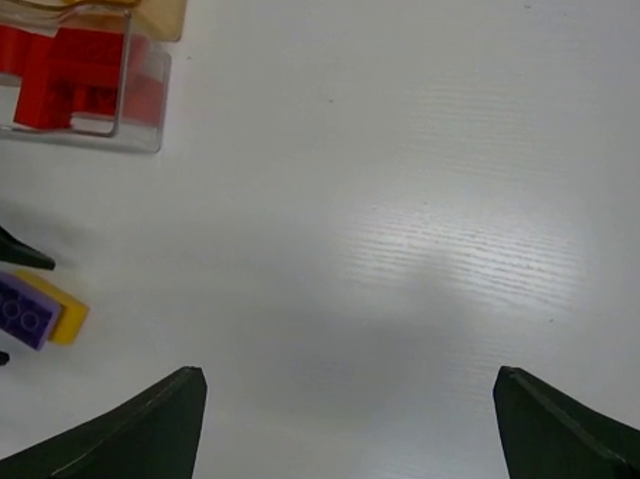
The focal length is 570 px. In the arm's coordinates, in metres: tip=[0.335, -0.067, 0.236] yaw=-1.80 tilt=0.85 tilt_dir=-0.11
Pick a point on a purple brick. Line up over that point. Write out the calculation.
Purple brick: at (3, 299)
Where the gripper would land: (401, 324)
Error right in the picture ≈ -0.277 m
Error up in the picture ≈ 0.018 m
Picture right, in the arm's axes = (cos(yaw), sin(yaw)) = (cos(-1.80), sin(-1.80)) = (-0.227, -0.974)
Picture up, in the arm's axes = (-sin(yaw), cos(yaw)) = (0.974, -0.227)
Move = error right * picture right + error up * picture up = -0.277 * (-0.227, -0.974) + 0.018 * (0.974, -0.227) = (0.080, 0.266) m
Target = tip + move = (0.335, -0.067) + (0.080, 0.266) = (0.415, 0.199) m
Length of the move = sqrt(0.080^2 + 0.266^2) = 0.278 m
Lined up already (within 0.02 m)? 0.278 >= 0.02, so no
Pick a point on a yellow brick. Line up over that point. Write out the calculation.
Yellow brick: at (73, 313)
Where the gripper would land: (401, 324)
Error right in the picture ≈ -0.241 m
Error up in the picture ≈ 0.007 m
Picture right, in the arm's axes = (cos(yaw), sin(yaw)) = (cos(-1.80), sin(-1.80)) = (-0.227, -0.974)
Picture up, in the arm's axes = (-sin(yaw), cos(yaw)) = (0.974, -0.227)
Move = error right * picture right + error up * picture up = -0.241 * (-0.227, -0.974) + 0.007 * (0.974, -0.227) = (0.062, 0.233) m
Target = tip + move = (0.335, -0.067) + (0.062, 0.233) = (0.397, 0.166) m
Length of the move = sqrt(0.062^2 + 0.233^2) = 0.241 m
Lined up already (within 0.02 m)? 0.241 >= 0.02, so no
